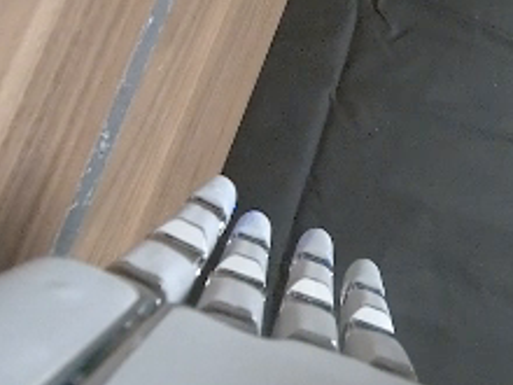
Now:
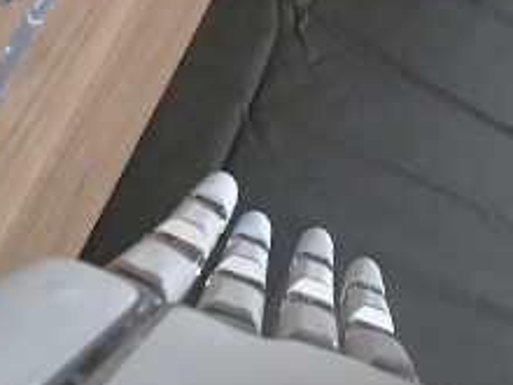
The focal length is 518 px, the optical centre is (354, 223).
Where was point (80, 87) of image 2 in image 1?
[198, 68]
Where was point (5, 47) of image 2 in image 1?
[148, 18]
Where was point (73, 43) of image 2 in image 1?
[194, 20]
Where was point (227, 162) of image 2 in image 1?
[320, 143]
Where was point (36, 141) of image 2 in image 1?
[166, 120]
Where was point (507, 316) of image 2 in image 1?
out of view
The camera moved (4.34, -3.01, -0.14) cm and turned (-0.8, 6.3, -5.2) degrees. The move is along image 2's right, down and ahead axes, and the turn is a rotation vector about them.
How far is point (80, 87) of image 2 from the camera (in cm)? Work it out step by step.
Match in image 1: (198, 68)
Lens distortion: small, but non-square pixels can throw off triangulation
Estimated depth ≈ 32.6 cm
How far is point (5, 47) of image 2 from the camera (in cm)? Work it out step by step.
Match in image 1: (148, 18)
Lens distortion: small, but non-square pixels can throw off triangulation
Estimated depth ≈ 23.9 cm
